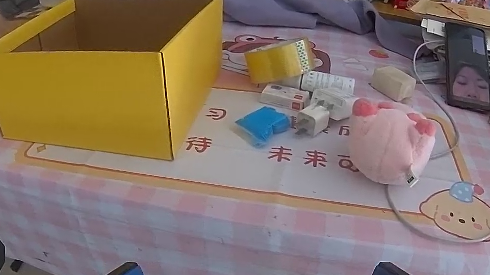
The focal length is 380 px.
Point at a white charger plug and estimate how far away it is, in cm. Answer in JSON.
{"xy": [314, 118], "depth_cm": 41.0}
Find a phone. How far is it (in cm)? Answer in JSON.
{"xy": [467, 66], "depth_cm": 51.8}
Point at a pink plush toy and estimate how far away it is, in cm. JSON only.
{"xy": [391, 141], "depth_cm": 32.5}
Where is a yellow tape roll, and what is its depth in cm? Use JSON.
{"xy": [279, 60], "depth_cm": 46.5}
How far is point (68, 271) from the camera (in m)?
0.461
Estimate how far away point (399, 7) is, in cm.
78.1
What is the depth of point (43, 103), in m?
0.356
